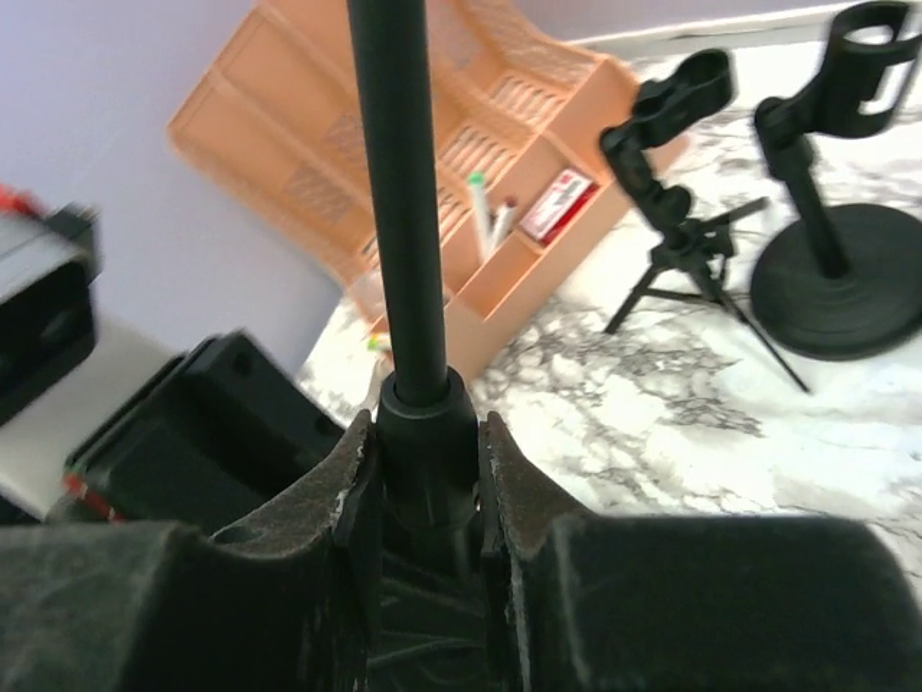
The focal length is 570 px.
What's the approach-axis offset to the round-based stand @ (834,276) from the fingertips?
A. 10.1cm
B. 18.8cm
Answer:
B
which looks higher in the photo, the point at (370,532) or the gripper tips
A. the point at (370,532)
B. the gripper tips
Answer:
B
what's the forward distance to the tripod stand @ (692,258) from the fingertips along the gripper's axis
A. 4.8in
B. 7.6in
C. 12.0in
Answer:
B
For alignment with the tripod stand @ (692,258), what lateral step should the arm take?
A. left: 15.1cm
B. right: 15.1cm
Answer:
B
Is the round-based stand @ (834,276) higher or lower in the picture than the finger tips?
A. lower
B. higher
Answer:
B
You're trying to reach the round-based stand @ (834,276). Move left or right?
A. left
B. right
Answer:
B
